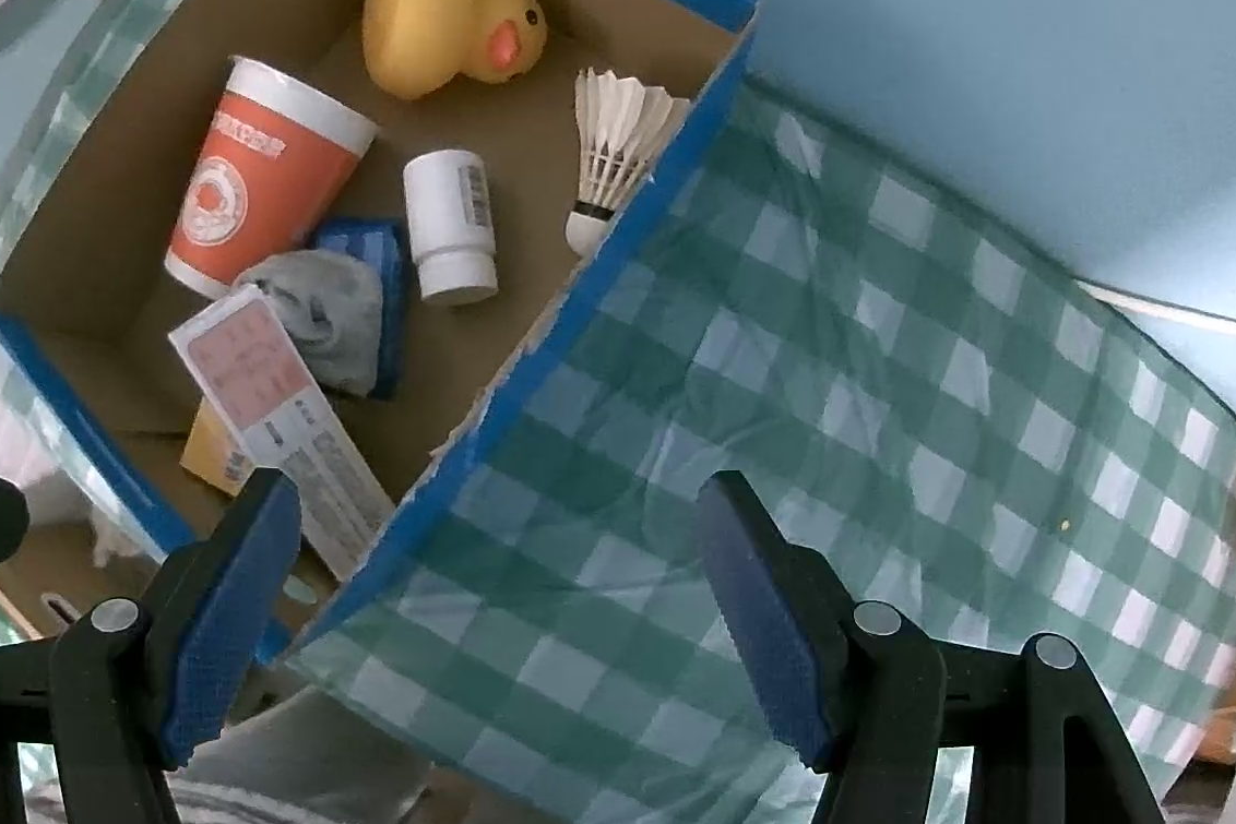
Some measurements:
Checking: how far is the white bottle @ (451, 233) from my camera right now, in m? 0.285 m.
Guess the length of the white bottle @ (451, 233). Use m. 0.068 m.
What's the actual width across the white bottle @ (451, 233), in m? 0.037 m.
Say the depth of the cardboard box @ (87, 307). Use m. 0.295 m.
